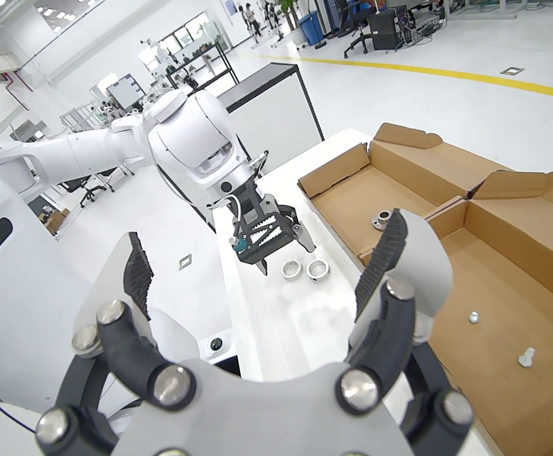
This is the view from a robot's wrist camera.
The surface at x=475, y=18 is at a depth of 2.62 meters.
Out of the surface at x=403, y=71 and the surface at x=164, y=305, the one further from the camera is the surface at x=403, y=71.
The range from the camera to the surface at x=172, y=205 is 2.62 meters.
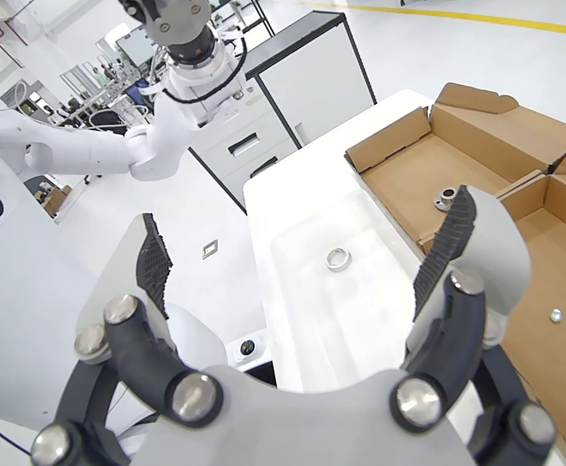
The surface at x=81, y=218 is at a depth of 3.65 meters.
Out of the surface at x=253, y=57 and the surface at x=55, y=304, the one further from the camera is the surface at x=253, y=57.
The range from the camera to the surface at x=278, y=236 is 0.68 meters.
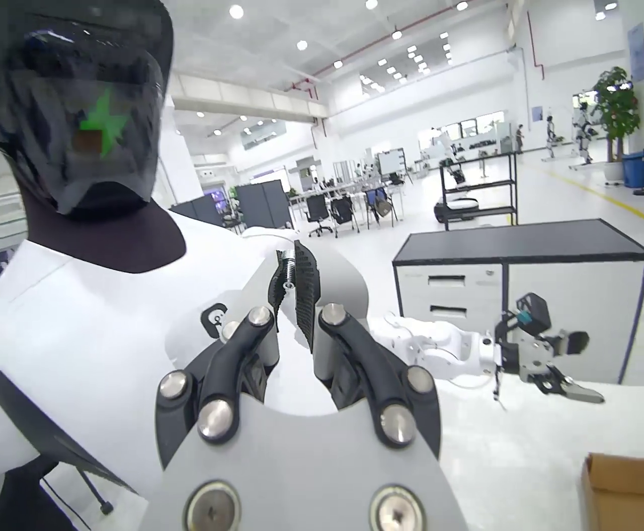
The surface at x=303, y=71 is at a depth of 5.89 meters.
Out of the surface at x=186, y=86 and the surface at x=212, y=122, the one further from the camera is the surface at x=212, y=122.
The range from the camera to the surface at x=373, y=118 is 6.46 meters.
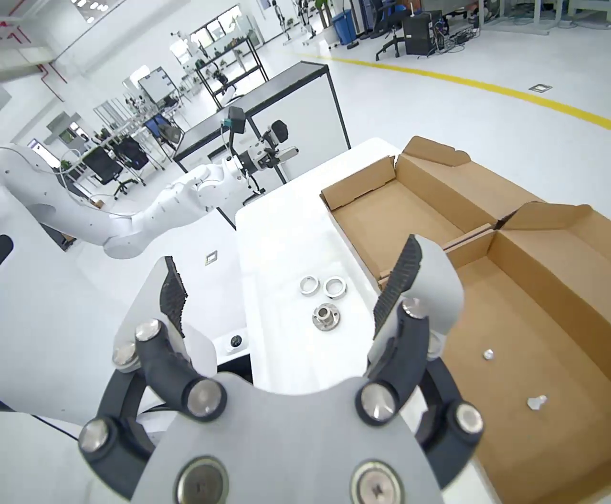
The surface at x=56, y=299 is at a depth of 0.32 meters.
Out of the surface at x=89, y=132 and the surface at x=222, y=304, the one further from the camera is the surface at x=89, y=132.
The range from the camera to the surface at x=327, y=101 is 0.93 meters.
